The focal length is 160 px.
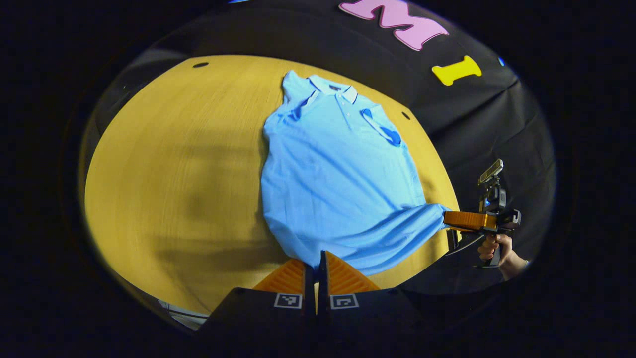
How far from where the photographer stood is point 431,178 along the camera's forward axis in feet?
1.340

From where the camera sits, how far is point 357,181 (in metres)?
0.251

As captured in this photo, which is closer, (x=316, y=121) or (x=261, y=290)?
(x=261, y=290)

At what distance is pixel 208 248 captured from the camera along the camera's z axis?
12.8cm

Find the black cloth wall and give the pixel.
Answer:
(477, 129)

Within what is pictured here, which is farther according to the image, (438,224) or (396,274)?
(438,224)

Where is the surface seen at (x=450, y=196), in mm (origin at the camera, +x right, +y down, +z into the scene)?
(519, 64, 449)

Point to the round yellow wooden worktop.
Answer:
[174,164]

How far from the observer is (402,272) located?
0.690 feet

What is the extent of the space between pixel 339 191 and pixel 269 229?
0.115 m

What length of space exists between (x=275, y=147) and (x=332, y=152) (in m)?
0.095

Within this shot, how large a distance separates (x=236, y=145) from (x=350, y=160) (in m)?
0.184

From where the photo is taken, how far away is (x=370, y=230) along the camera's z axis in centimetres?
21.6

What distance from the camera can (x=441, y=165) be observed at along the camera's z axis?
531 millimetres

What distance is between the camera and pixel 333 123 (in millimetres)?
305

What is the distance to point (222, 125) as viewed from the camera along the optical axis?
204 mm

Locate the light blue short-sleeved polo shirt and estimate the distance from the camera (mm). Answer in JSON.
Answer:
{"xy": [338, 174], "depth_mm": 242}

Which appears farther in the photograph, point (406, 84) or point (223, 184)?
point (406, 84)

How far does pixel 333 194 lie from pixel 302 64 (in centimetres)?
55.3

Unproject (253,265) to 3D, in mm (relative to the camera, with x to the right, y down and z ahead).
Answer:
(-70, 104, 141)
